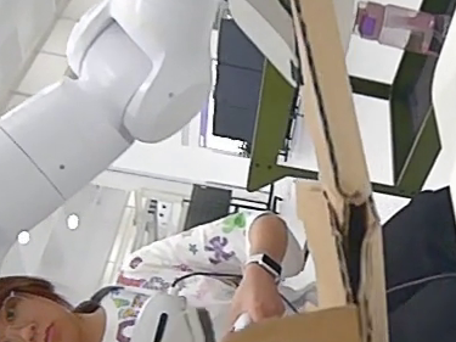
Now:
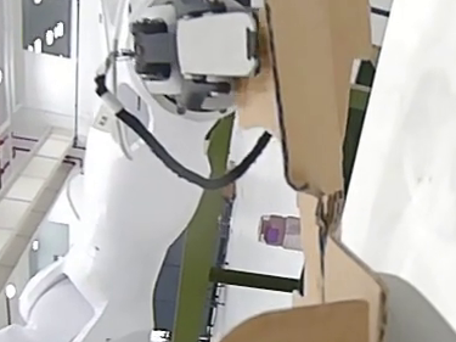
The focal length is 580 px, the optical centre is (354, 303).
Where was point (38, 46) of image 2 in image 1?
out of view
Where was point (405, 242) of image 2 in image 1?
out of view
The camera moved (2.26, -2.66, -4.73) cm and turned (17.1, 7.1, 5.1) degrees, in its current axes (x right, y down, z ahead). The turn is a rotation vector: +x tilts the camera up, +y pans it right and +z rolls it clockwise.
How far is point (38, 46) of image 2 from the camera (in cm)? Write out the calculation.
Match in image 1: out of view, so can't triangulate
Depth ≈ 558.9 cm
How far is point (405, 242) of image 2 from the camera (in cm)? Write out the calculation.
Match in image 1: out of view, so can't triangulate
Depth ≈ 49.6 cm
